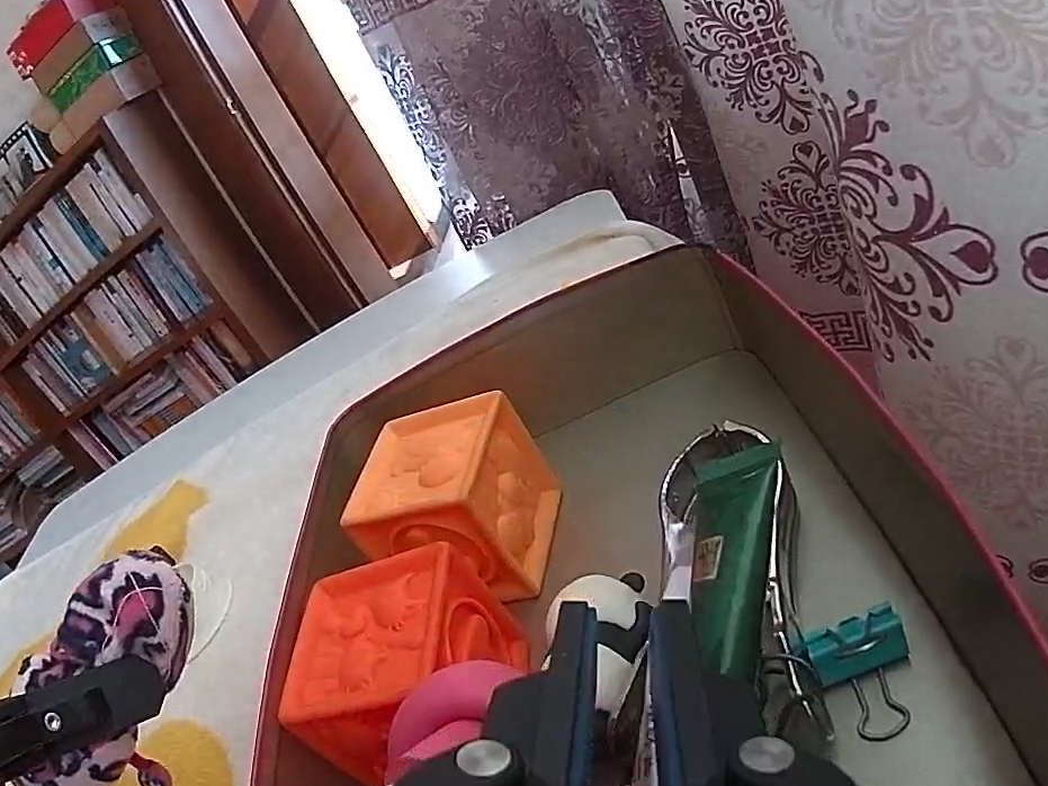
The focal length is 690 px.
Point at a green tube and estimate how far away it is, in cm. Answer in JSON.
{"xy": [733, 502], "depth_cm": 15.9}
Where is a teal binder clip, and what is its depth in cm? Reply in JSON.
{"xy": [865, 644], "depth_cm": 16.2}
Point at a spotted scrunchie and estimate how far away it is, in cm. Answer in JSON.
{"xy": [133, 609], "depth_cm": 15.4}
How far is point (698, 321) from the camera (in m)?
0.29
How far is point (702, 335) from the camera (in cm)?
29.1
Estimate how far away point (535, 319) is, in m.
0.28
